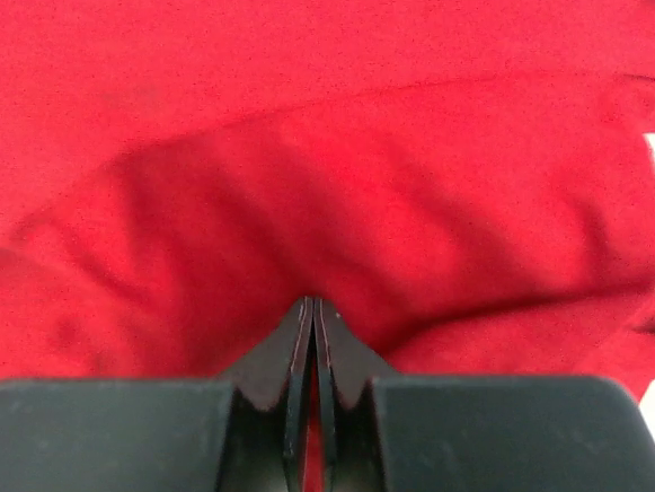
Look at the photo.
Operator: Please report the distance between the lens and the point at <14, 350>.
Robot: About 130 millimetres.
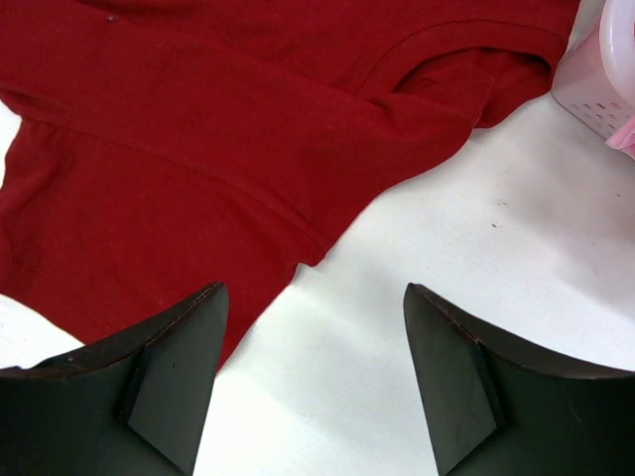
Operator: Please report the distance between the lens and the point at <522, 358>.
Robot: About 74 millimetres.
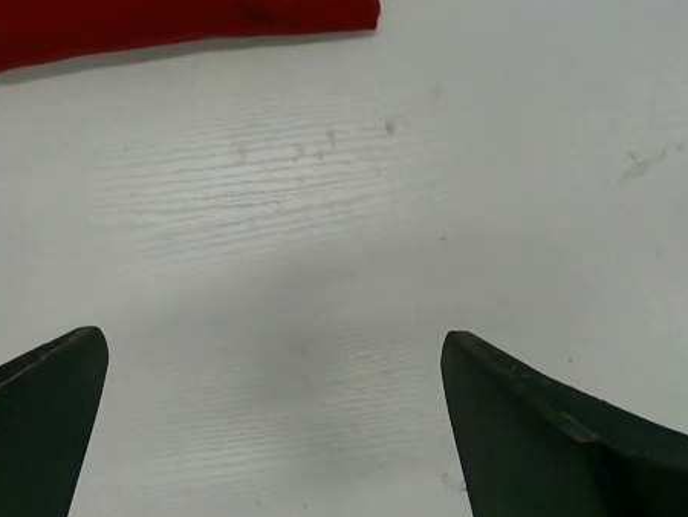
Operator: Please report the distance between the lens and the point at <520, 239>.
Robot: About 315 millimetres.
